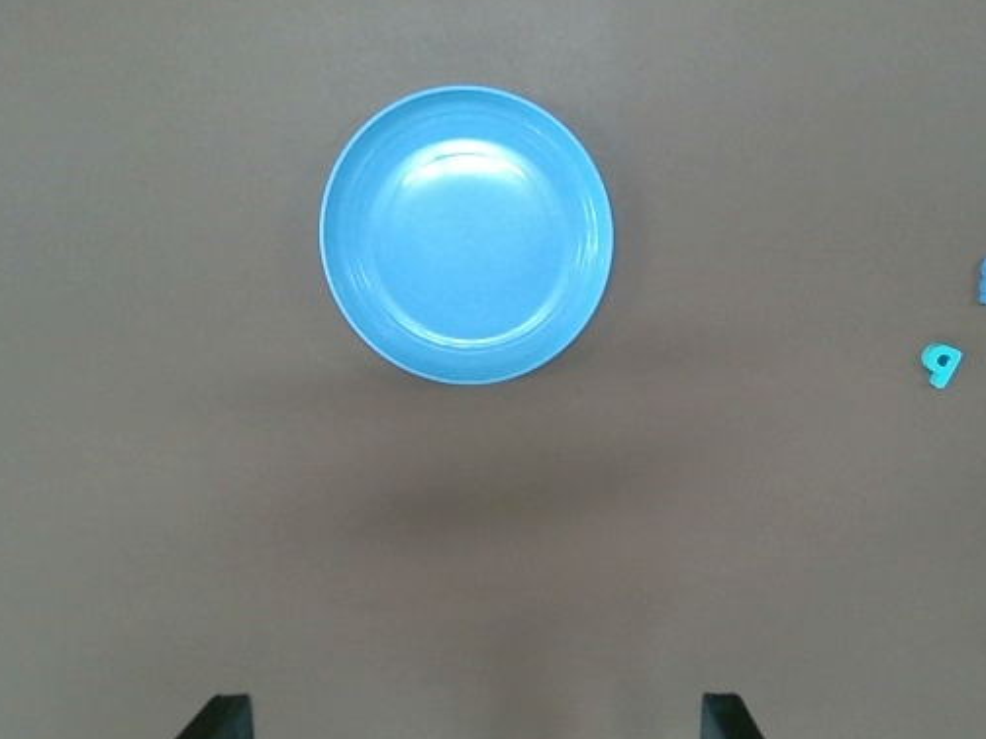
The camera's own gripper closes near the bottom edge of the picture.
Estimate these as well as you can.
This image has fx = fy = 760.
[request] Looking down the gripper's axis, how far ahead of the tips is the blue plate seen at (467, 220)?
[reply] 37.7 centimeters
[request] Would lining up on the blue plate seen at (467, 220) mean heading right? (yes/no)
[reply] no
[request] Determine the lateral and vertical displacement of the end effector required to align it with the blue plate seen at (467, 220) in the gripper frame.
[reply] left 3.2 centimeters / up 17.1 centimeters
